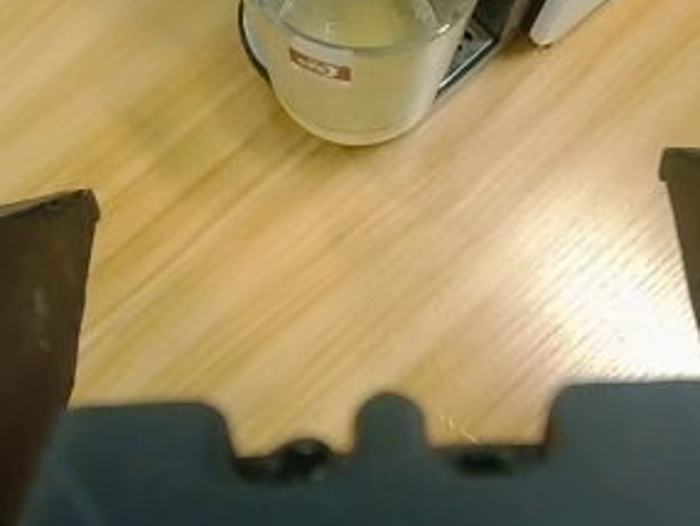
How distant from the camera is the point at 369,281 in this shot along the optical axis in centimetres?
28.6

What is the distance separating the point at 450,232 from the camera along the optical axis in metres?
0.29

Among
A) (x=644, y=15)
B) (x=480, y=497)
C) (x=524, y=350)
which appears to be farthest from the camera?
(x=644, y=15)

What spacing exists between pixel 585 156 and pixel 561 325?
71 mm

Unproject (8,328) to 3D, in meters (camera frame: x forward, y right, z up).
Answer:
(0.095, -0.044, -0.008)

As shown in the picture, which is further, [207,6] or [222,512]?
[207,6]

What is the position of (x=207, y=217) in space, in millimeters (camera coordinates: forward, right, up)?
(288, -56, 18)

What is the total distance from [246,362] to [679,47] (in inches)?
8.84

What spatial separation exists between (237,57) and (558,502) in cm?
27.7

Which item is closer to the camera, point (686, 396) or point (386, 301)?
point (686, 396)

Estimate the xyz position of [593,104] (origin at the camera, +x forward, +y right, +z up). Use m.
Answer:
(0.302, 0.102, 0.067)

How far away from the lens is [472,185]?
11.59 inches

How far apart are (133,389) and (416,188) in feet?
0.44

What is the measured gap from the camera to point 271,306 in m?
0.28

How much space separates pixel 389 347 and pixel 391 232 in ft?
0.15

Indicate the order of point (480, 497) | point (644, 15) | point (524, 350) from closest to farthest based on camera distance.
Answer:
point (480, 497)
point (524, 350)
point (644, 15)

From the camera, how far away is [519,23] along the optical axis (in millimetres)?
281

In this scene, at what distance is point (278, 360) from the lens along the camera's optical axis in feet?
0.92

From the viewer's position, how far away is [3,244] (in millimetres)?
95

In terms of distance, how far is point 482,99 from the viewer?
30.1 centimetres

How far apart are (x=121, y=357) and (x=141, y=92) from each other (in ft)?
0.35

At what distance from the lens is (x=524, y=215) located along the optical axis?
0.29m
